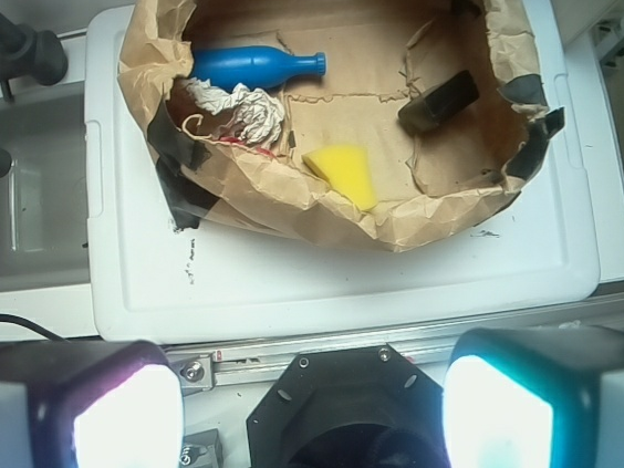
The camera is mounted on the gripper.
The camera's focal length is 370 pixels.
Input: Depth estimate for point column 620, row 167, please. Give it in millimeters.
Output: Somewhere near 298 millimeters.
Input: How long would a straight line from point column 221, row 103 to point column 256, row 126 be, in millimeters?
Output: 29 millimeters or so.
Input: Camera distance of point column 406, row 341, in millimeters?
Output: About 284 millimeters.
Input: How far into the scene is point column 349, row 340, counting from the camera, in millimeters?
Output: Close to 283 millimeters.
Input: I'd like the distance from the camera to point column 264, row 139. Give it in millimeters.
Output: Depth: 270 millimeters.
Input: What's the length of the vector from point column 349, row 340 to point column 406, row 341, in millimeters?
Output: 45 millimeters
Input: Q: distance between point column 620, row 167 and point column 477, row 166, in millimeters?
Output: Close to 138 millimeters.
